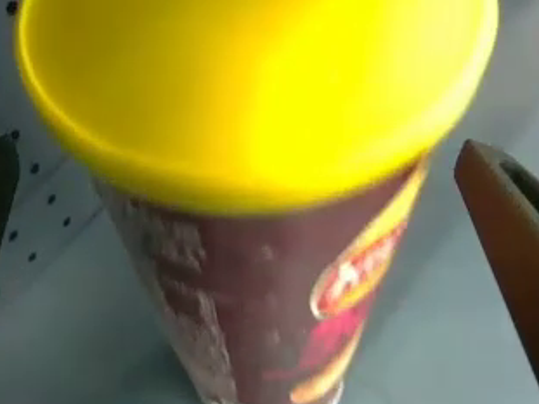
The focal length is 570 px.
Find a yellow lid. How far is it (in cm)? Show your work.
Pixel: (255, 35)
Endpoints: (16, 38), (493, 38)
Size in pixels = 493 − 16 = 477 px
Physical size ≈ 7.0 cm
Depth = focal length × physical size / size in pixels = 570 × 7.0 / 477 = 8.4 cm
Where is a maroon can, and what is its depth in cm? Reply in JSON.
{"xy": [262, 280], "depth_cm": 9.8}
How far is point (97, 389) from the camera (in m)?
0.27
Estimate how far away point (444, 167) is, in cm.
30.9
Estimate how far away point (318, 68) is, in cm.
7.9
